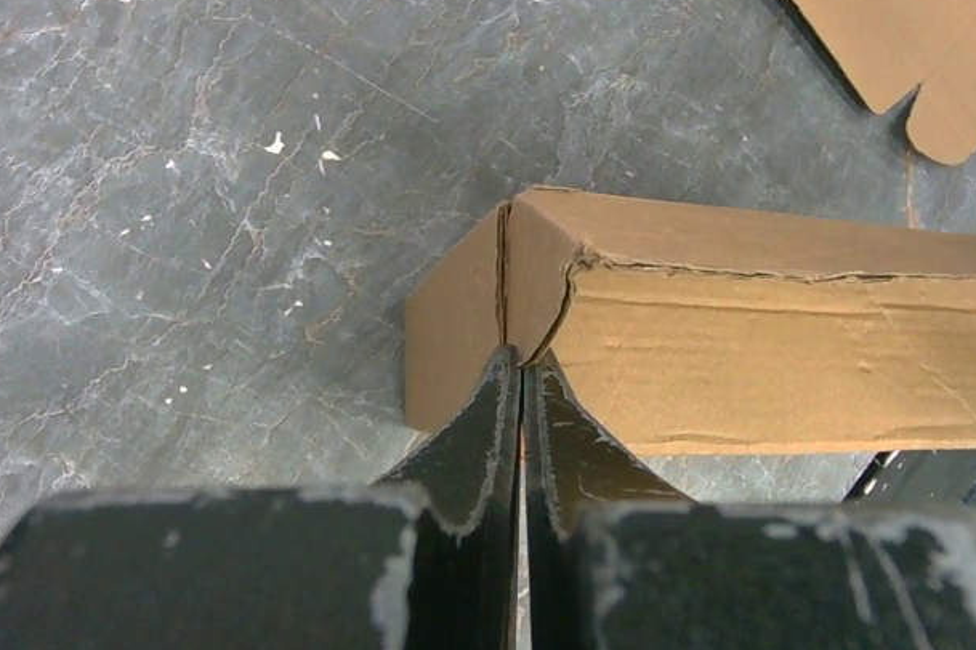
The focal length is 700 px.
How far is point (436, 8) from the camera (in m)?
0.36
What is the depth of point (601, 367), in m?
0.16
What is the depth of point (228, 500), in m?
0.04
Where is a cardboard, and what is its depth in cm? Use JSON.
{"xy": [749, 330], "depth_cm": 17.1}
